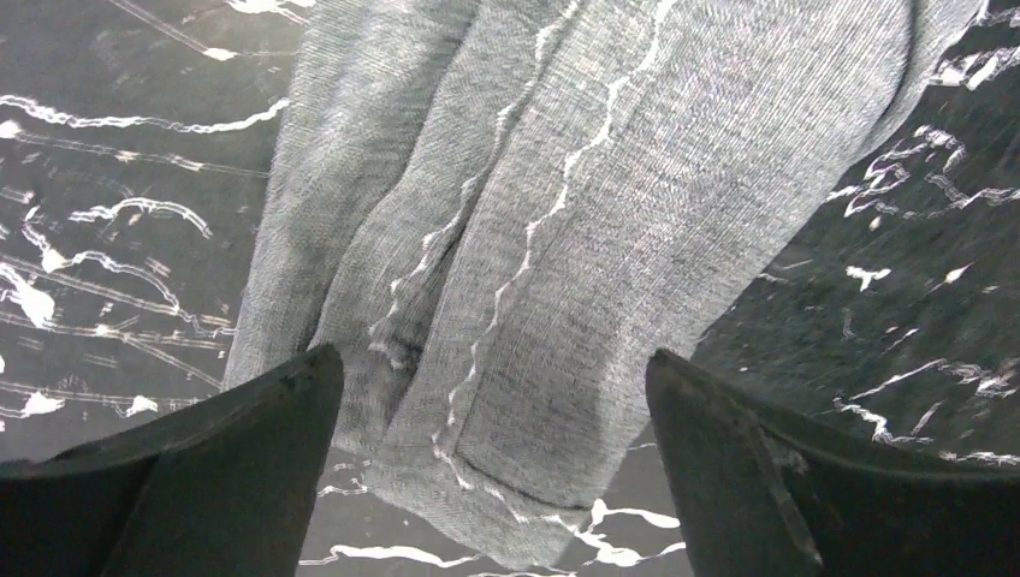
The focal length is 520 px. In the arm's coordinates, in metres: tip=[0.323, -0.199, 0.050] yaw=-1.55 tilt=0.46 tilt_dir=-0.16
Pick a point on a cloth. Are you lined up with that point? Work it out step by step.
Cloth: at (557, 161)
Going straight down, the gripper lands at: (487, 323)
Gap right in the image ≈ 0.020 m
Gap up in the image ≈ 0.052 m
Image right, in the arm's axes = (cos(yaw), sin(yaw)) = (cos(-1.55), sin(-1.55)) = (0.021, -1.000)
Image up, in the arm's axes = (-sin(yaw), cos(yaw)) = (1.000, 0.021)
Move = gap right * image right + gap up * image up = 0.020 * (0.021, -1.000) + 0.052 * (1.000, 0.021) = (0.052, -0.019) m
Goal = tip + move = (0.323, -0.199) + (0.052, -0.019) = (0.375, -0.218) m
Length of the move = sqrt(0.052^2 + (-0.019)^2) = 0.055 m
Lined up (within 0.02 m)? 0.055 >= 0.02, so no
